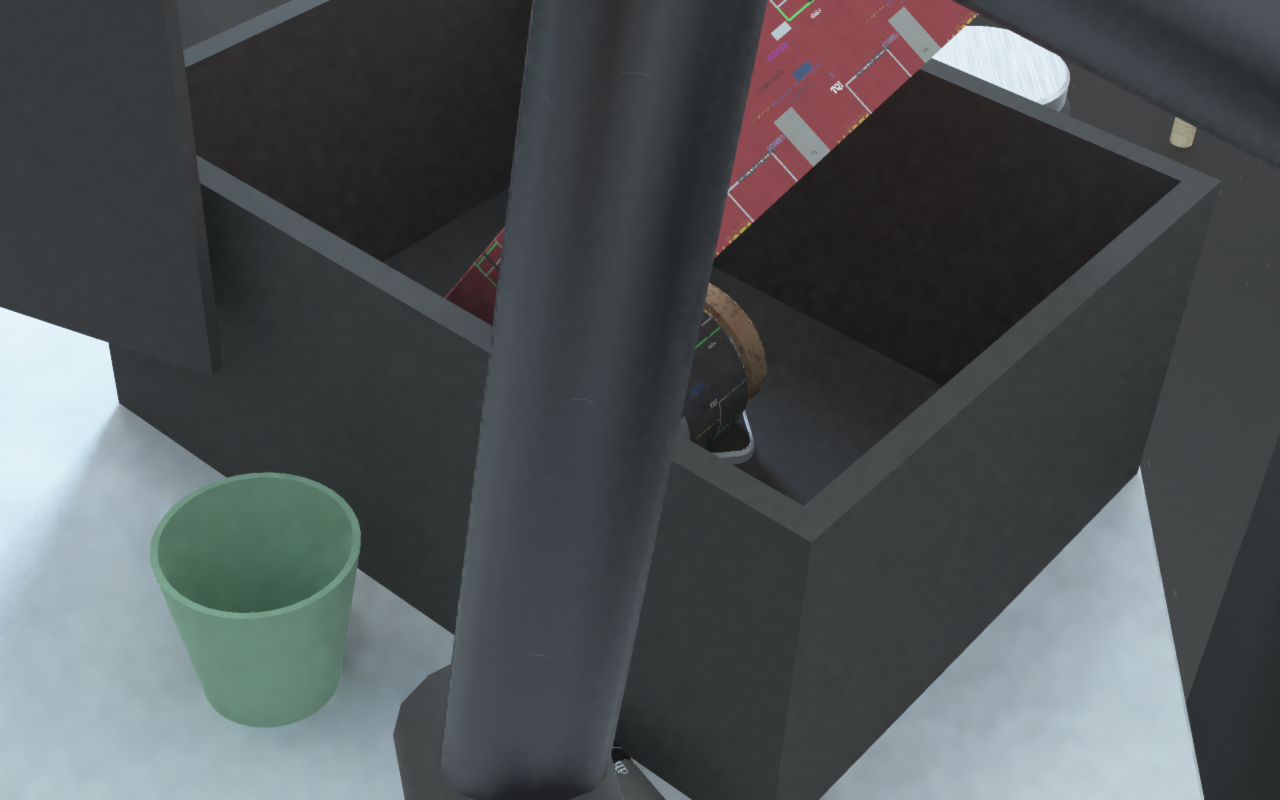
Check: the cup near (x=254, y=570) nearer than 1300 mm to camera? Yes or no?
Yes.
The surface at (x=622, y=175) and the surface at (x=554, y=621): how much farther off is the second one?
About 76 mm.
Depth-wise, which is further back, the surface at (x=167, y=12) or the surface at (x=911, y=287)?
the surface at (x=911, y=287)
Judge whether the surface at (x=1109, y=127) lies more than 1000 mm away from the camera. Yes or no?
Yes.
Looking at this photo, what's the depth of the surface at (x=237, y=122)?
It's roughly 891 mm from the lens.
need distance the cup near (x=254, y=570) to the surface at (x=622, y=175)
That's roughly 477 mm.
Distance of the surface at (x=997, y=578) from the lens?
The camera is 820 mm from the surface at (x=997, y=578).
